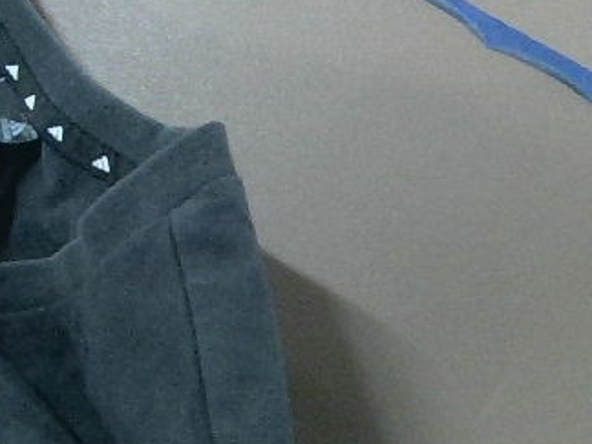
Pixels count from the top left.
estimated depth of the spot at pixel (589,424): 25.6 cm.
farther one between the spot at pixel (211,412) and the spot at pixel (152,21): The spot at pixel (152,21).
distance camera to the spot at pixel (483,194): 27.2 cm.
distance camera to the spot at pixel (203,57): 29.0 cm.
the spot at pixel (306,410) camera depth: 26.4 cm.
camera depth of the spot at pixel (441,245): 27.0 cm.
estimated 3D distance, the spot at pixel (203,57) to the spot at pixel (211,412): 14.2 cm.
